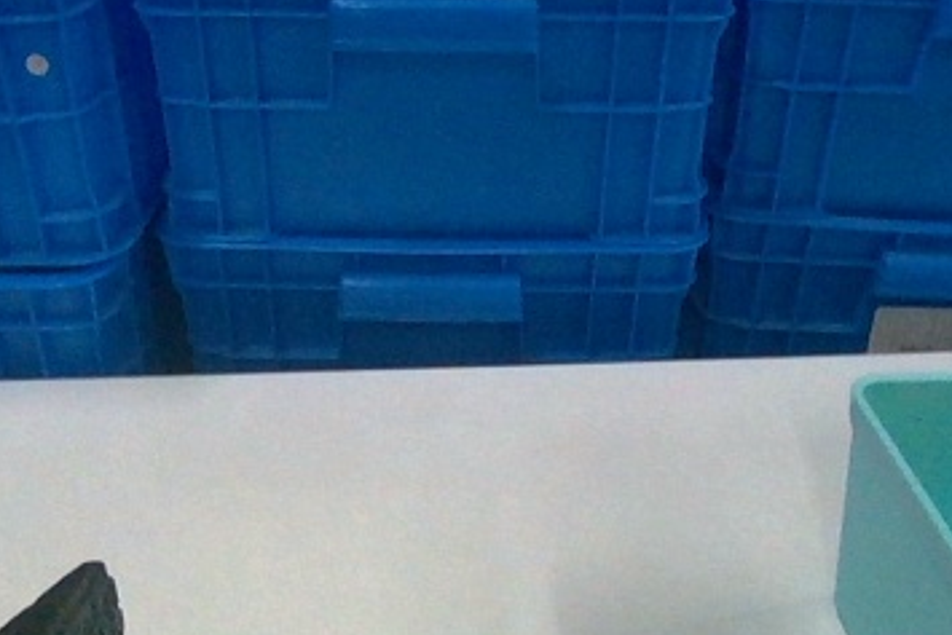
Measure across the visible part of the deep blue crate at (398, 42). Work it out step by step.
Physical size ≈ 28.6 cm
Edge pixels: (154, 42), (714, 42)
Apparent size = 714 - 154 = 560 px
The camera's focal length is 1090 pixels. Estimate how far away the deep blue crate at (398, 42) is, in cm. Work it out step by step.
Distance from the camera = focal length * physical size / apparent size = 1090 * 28.6 / 560 = 55.7 cm
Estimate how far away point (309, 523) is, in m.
0.484
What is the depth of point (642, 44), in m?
0.555
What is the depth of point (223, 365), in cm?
64.9
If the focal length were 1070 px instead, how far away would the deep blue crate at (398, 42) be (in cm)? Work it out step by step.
Distance from the camera = focal length * physical size / apparent size = 1070 * 28.6 / 560 = 54.6 cm
